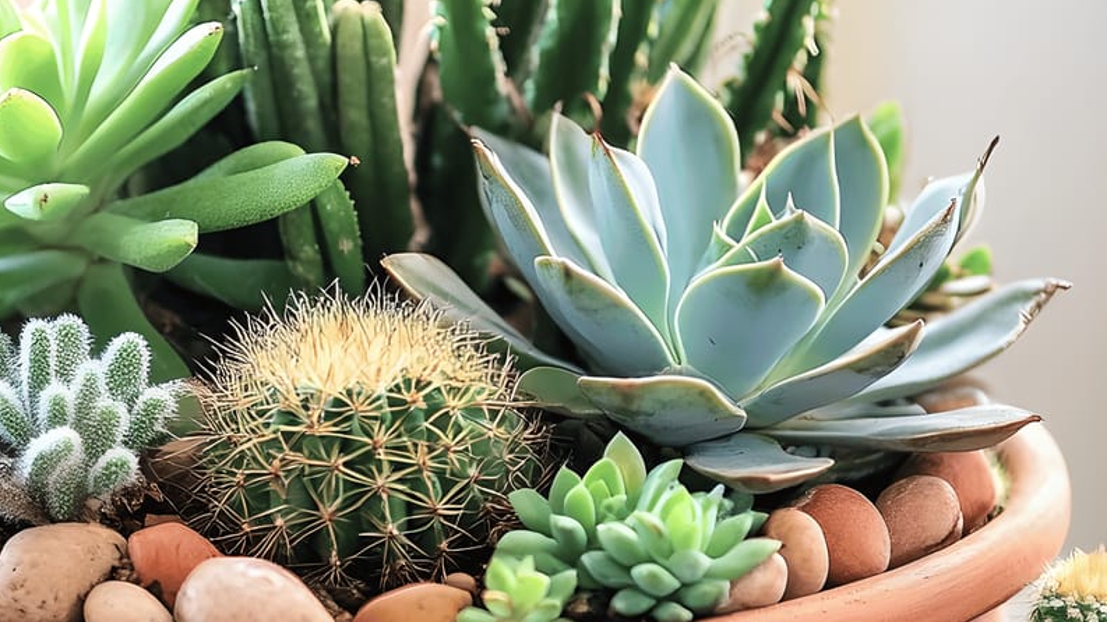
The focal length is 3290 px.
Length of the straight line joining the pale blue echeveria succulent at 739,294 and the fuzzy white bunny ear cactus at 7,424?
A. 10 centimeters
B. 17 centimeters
B.
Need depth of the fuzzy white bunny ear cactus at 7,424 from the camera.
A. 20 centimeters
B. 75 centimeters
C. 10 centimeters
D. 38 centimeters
B.
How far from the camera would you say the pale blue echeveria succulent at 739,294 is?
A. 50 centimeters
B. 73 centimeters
B.
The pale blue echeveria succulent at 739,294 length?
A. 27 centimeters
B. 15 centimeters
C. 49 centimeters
B.
